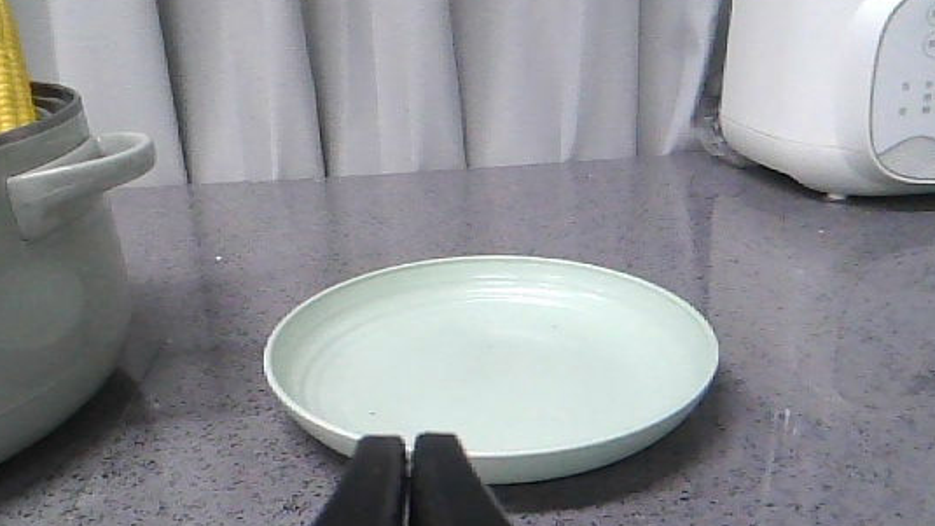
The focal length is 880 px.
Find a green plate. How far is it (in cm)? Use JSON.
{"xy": [560, 366], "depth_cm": 40.5}
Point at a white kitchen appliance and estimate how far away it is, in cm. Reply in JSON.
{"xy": [848, 55], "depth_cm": 57.0}
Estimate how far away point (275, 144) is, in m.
0.778
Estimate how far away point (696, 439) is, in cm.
35.5
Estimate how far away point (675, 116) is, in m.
0.782
